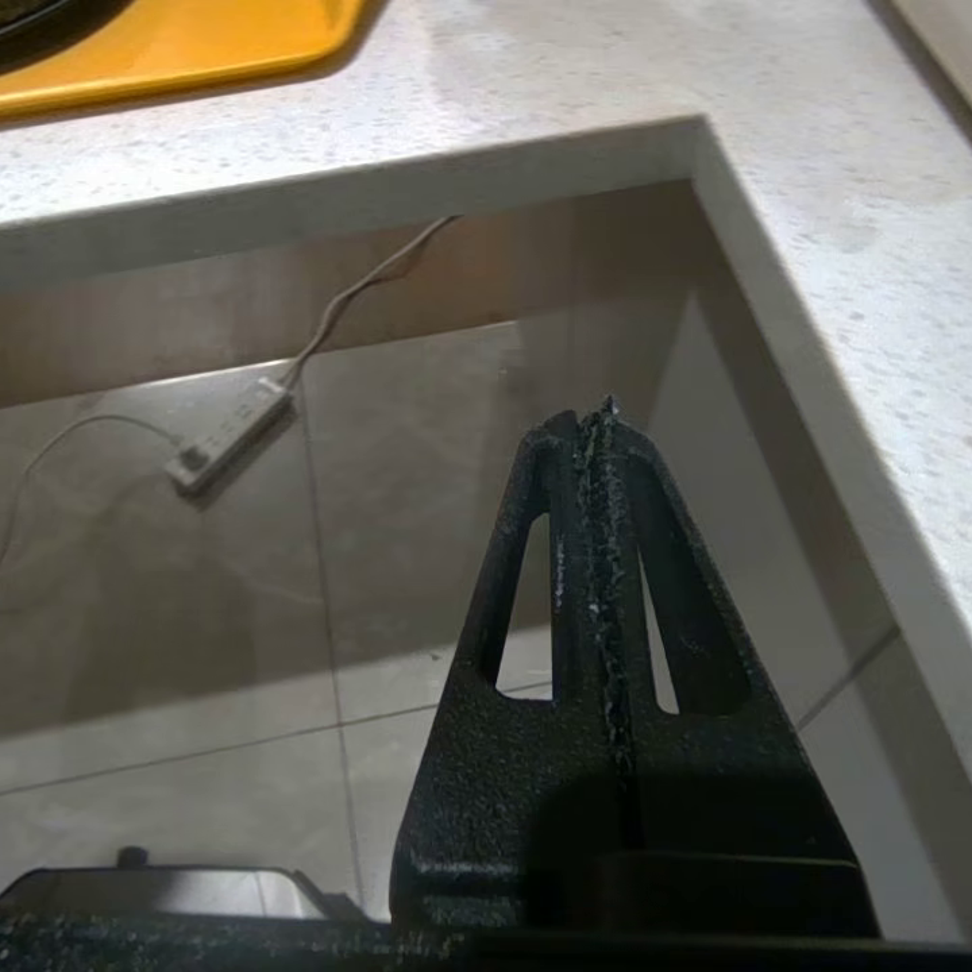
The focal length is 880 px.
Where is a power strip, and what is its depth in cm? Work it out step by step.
Position in the image: (205, 456)
Opposite edges: (175, 484), (281, 384)
Size in pixels = √((281 − 175)² + (484 − 384)²) = 146 px
Real size ≈ 21.3 cm
Distance = focal length × real size ÷ size in pixels = 880 × 21.3 ÷ 146 = 128.4 cm
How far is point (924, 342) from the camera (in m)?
0.327
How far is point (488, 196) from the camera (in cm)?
41.0
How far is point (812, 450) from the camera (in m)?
0.398
